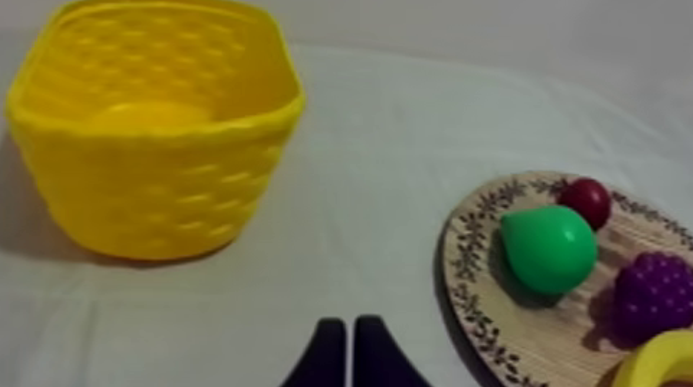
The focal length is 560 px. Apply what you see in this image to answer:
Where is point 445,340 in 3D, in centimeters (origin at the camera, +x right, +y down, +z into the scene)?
(6.7, 9.9, 36.3)

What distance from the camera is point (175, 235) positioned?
1.128 feet

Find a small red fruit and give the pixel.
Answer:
(585, 200)

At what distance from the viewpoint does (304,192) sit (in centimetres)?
45.9

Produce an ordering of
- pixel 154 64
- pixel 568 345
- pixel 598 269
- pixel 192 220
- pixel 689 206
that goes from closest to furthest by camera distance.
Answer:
pixel 192 220, pixel 568 345, pixel 598 269, pixel 154 64, pixel 689 206

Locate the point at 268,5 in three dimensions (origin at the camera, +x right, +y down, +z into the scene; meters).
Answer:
(-0.094, -0.231, 0.650)

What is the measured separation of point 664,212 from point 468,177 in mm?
244

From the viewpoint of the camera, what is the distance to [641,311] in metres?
0.362

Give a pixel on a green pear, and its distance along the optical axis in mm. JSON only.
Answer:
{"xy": [549, 248], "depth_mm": 380}

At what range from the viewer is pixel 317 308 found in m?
0.365

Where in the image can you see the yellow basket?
(154,121)

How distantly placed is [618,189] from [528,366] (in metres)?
0.287

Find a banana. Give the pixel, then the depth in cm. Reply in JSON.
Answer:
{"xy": [672, 373], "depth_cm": 33.5}

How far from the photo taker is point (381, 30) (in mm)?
696

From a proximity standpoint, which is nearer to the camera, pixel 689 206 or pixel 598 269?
pixel 598 269

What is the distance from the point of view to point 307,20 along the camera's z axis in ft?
2.203

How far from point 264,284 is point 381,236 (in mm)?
106

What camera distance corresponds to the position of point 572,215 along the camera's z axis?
39.4cm

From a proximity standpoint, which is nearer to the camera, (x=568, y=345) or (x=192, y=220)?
(x=192, y=220)

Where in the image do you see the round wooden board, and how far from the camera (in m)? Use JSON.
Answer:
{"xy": [489, 310], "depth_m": 0.379}

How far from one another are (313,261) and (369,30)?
15.54 inches

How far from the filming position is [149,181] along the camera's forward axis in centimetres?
30.6
